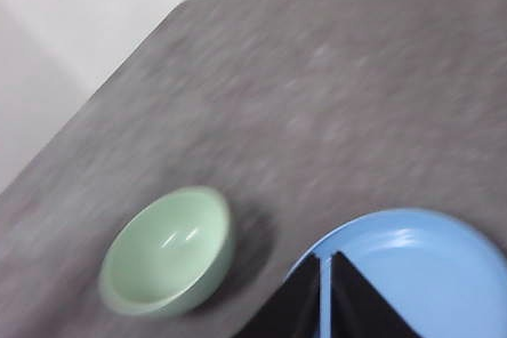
- Estimate the left/right move needed to align the gripper with the blue plate at pixel (x=428, y=302). [centimetres]
- 8.3 cm right
- Quick check: fingertips to the blue plate at pixel (x=428, y=302), along the approach axis, how far in centimetres?
- Approx. 23.3 cm
